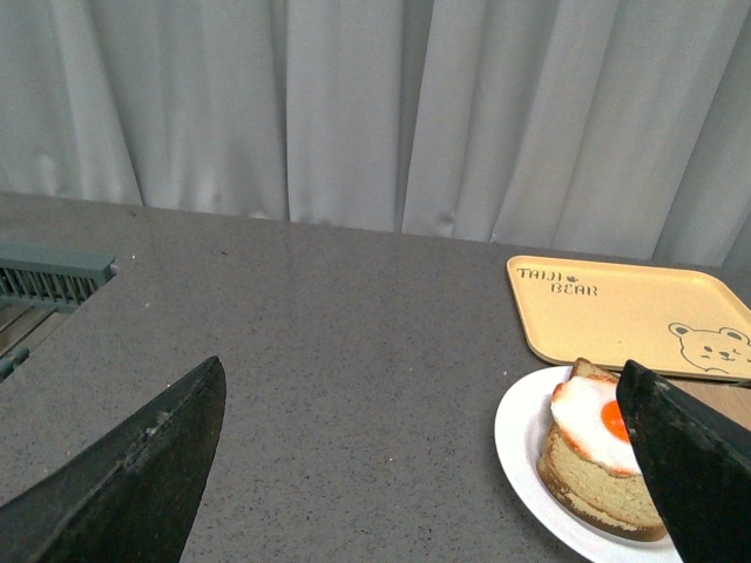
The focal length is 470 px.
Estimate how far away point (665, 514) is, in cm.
8.5
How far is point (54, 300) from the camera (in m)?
0.66
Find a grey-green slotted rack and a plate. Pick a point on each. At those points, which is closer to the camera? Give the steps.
Grey-green slotted rack: at (53, 280), depth ≈ 64.9 cm
Plate: at (522, 450), depth ≈ 39.1 cm
Compare the depths: 39.1 < 64.9
Answer: plate
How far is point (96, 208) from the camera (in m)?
0.78
